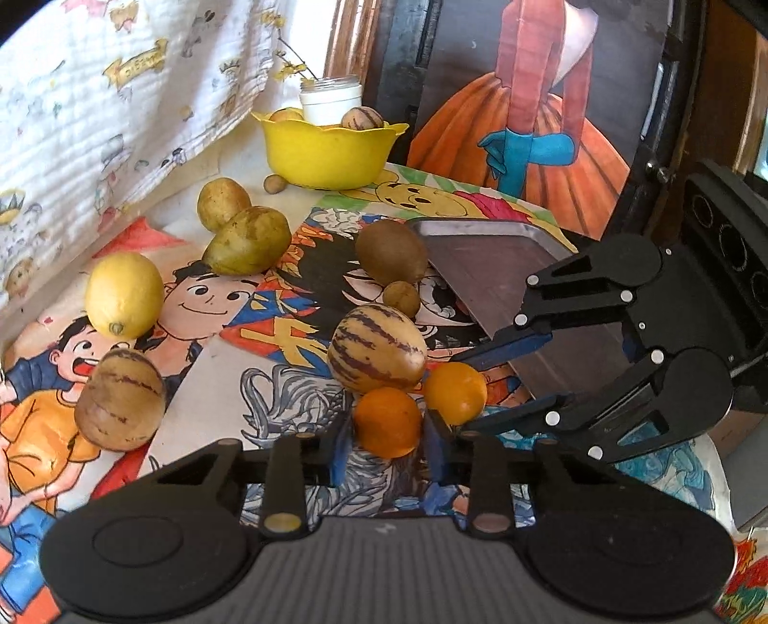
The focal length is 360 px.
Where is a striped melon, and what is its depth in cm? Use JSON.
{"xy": [377, 347], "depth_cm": 16.4}
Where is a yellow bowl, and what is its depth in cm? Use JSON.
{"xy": [329, 159], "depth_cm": 39.8}
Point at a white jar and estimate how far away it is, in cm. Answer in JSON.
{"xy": [326, 98], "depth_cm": 36.9}
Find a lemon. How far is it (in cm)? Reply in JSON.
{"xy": [124, 293], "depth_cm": 16.2}
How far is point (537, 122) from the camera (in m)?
0.696
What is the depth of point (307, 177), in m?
0.420
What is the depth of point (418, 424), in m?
0.154
